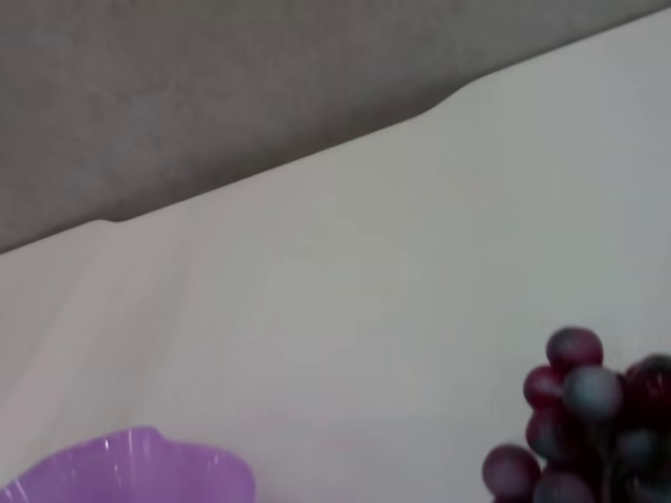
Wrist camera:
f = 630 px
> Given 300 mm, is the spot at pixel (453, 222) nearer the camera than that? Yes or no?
No
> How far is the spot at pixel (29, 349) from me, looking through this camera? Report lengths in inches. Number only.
20.8
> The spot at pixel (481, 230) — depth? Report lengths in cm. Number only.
38.9
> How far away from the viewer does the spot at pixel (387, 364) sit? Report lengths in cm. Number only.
34.4
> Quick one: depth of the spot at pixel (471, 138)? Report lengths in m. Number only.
0.466
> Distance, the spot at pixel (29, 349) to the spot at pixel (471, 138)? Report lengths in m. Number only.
0.393
